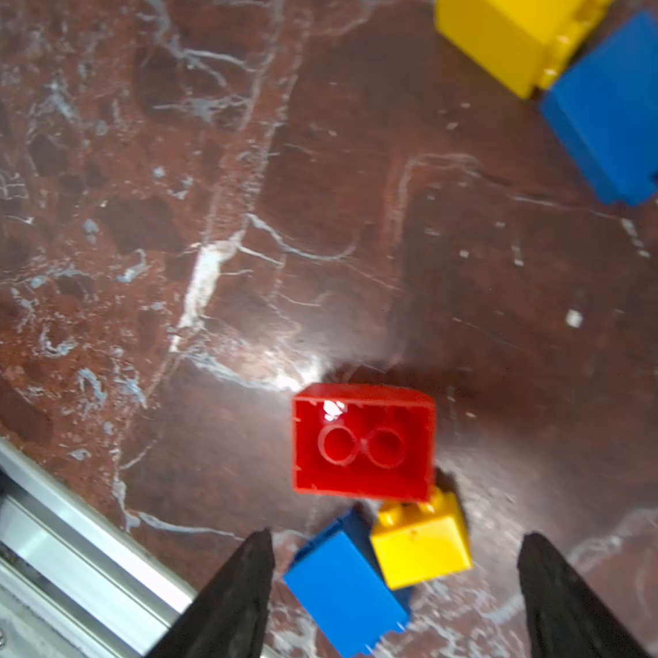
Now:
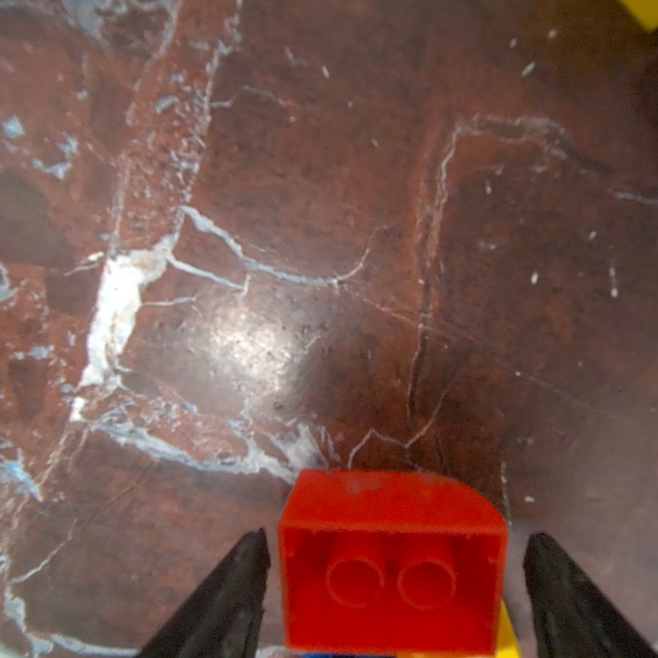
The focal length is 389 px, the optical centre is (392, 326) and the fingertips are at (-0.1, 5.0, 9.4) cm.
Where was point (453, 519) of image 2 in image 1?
[399, 398]
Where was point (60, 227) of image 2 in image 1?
[177, 227]
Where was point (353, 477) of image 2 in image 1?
[345, 388]
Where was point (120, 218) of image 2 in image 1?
[212, 221]
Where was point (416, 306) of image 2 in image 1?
[388, 273]
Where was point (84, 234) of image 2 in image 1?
[190, 231]
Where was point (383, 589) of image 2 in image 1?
[356, 451]
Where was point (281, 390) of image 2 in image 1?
[302, 330]
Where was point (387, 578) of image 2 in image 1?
[359, 442]
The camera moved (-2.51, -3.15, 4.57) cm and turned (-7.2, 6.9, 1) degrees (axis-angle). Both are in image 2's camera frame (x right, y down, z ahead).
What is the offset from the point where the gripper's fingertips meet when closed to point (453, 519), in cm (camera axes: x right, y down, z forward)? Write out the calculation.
In image 1: (399, 398)
Lens distortion: small
Corrected for the turn = (399, 398) rotated by (7.2, -6.9, -1) degrees = (353, 349)
Disparity in y = 349 − 519 = -170 px
Pixels from centre = 349 − 326 = 23 px
Depth = (focal length × move down − pixels from centre × move ahead) ÷ disparity = (389 × (-3.15) − 23 × 4.57) ÷ (-170) = (-1225.35 − 105.11) ÷ (-170) = -1330.46 ÷ (-170) = 7.8 cm
Right of the camera ≈ 1.2 cm
Down from the camera ≈ 3.6 cm
From the fingertips = (right, down, depth) − fingertips = (1.2, 3.6, 7.8) − (-0.1, 5.0, 9.4) = (1.3, -1.4, -1.6) cm
Between the fingers? no
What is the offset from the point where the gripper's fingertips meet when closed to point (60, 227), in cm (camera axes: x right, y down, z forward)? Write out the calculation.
In image 1: (177, 227)
Lens distortion: small, but non-square pixels can throw off triangulation
Depth by eye ≈ 9.2 cm
Right of the camera ≈ -7.9 cm
Down from the camera ≈ -2.2 cm
From the fingertips = (right, down, depth) − fingertips = (-7.9, -2.2, 9.2) − (-0.1, 5.0, 9.4) = (-7.8, -7.2, -0.2) cm
Between the fingers? no
